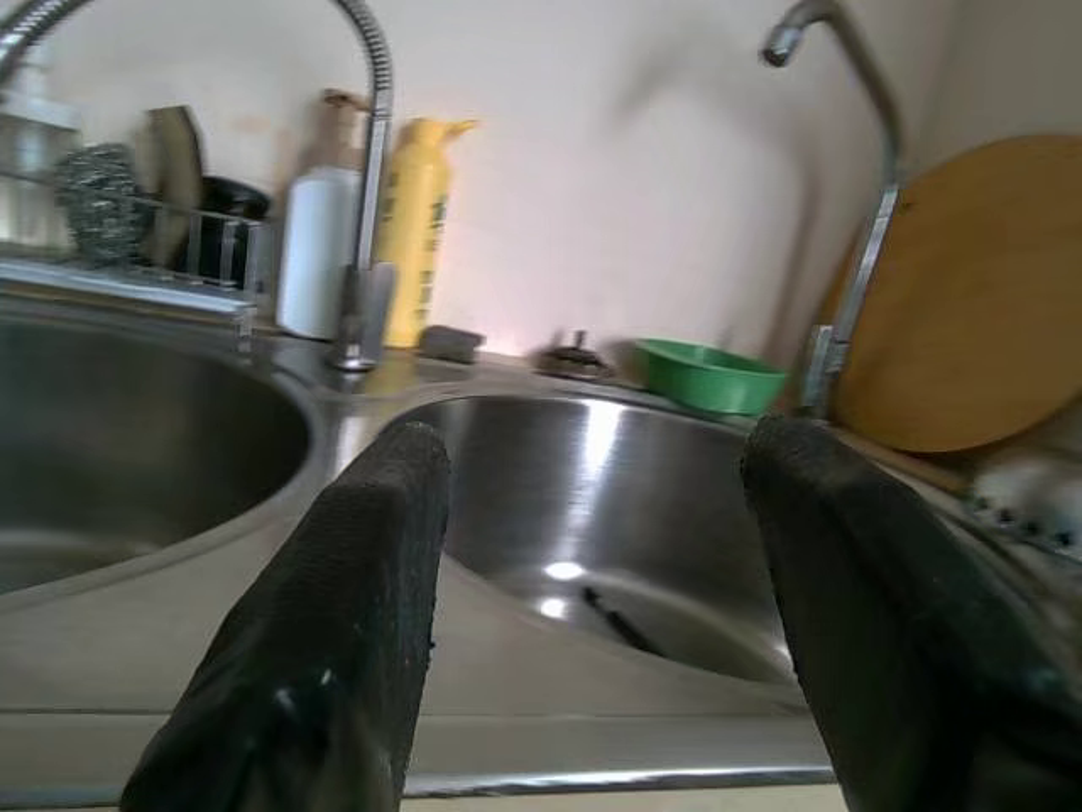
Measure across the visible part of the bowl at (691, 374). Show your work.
Real size ≈ 12.3 cm
Edges: (645, 363), (776, 396)
Size in pixels = √((776 - 645)² + (396 - 363)²) = 135 px
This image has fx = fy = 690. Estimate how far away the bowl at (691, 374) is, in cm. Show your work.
Distance from the camera = focal length · real size / size in pixels = 690 · 12.3 / 135 = 62.9 cm
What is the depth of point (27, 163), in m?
0.490
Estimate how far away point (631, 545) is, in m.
0.584
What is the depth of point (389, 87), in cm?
46.4
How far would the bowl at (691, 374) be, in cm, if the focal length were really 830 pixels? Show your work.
Distance from the camera = focal length · real size / size in pixels = 830 · 12.3 / 135 = 75.6 cm
